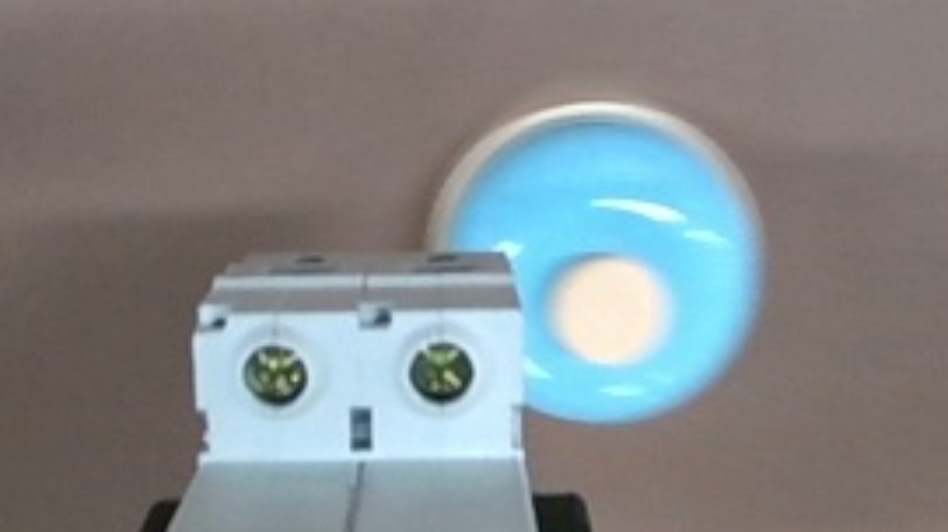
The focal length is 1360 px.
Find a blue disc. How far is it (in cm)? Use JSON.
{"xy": [606, 194], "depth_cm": 24.1}
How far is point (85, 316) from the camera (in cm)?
28.1
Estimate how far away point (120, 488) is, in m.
0.286
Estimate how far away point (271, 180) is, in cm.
27.6
